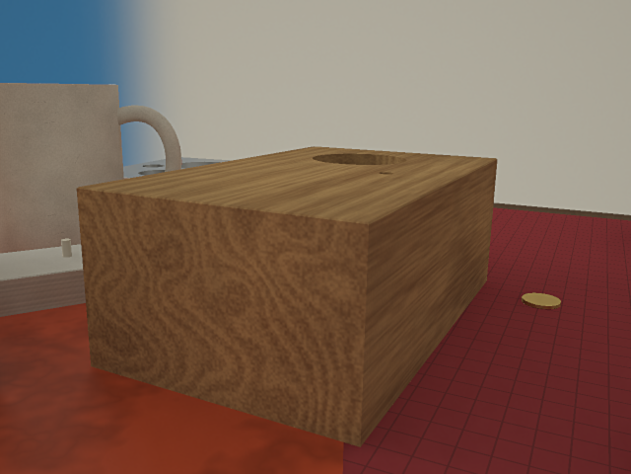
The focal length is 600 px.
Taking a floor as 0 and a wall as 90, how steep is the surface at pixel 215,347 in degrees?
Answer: 90
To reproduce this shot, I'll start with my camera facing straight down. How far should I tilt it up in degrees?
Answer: 76
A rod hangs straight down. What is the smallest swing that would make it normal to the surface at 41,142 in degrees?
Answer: 90
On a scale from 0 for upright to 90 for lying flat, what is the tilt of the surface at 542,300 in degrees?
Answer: 89
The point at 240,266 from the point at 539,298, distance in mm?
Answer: 176
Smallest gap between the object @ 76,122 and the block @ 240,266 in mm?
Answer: 86
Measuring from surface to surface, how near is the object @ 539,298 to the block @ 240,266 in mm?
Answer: 21
